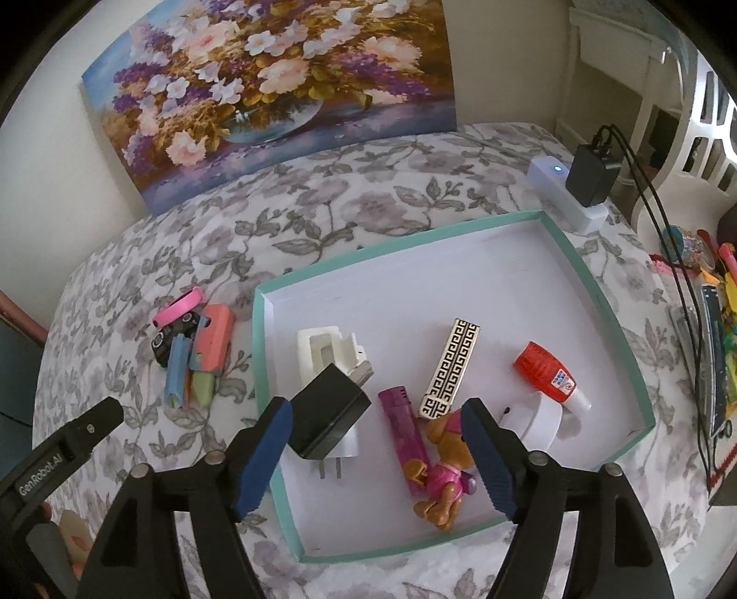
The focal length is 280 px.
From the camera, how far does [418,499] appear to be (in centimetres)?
17.1

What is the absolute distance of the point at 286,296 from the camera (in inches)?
10.07

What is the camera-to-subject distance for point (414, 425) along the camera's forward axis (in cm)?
18.6

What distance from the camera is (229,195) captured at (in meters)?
0.375

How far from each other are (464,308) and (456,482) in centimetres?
13.8

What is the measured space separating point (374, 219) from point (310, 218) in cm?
7.8

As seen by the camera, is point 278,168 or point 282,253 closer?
point 282,253

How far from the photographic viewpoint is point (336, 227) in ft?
0.968

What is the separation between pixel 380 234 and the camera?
28.0 cm

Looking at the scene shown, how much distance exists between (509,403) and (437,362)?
6.4cm

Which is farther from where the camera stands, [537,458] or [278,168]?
[278,168]

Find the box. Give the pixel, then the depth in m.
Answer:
(599, 295), 0.187 m

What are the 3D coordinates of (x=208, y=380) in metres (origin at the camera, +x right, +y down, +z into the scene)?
(-0.153, 0.052, 0.227)

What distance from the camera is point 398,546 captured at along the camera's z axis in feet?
0.477

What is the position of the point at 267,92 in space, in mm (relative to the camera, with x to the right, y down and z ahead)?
(-155, -339, 288)

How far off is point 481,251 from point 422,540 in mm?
250

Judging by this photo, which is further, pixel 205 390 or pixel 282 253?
pixel 282 253

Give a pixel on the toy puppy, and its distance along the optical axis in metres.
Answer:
(444, 479), 0.144 metres

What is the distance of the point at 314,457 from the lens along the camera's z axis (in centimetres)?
14.6
